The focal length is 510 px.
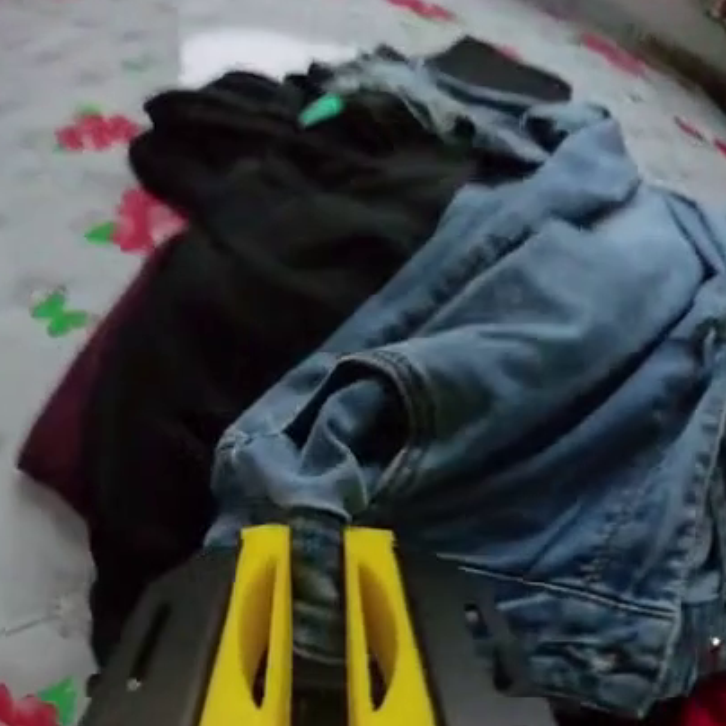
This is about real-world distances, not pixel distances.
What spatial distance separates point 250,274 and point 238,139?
0.23 metres

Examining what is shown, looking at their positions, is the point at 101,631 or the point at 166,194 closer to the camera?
the point at 101,631

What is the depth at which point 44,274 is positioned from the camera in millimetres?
375

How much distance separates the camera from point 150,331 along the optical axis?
28.7 cm

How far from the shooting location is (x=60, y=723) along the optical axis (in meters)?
0.21

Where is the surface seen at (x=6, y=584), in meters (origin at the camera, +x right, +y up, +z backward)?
(-0.222, -0.122, -0.242)

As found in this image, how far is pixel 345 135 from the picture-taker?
40.6cm

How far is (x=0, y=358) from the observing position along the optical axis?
32.4 cm

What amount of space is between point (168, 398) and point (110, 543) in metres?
0.08

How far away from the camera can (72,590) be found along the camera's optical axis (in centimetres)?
25.3

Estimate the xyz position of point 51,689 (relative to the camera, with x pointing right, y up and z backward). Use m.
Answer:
(-0.186, -0.180, -0.217)

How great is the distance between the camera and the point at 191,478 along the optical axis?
0.24 metres

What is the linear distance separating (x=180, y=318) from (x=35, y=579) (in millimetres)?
184

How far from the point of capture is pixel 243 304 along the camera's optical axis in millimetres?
288

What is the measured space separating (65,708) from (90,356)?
0.23 metres

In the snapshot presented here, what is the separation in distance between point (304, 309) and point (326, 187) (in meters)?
0.12

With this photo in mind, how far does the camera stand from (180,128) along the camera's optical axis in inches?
18.38

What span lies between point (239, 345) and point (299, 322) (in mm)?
34

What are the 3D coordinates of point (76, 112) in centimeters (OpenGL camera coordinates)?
(-30.8, 31.6, -51.9)
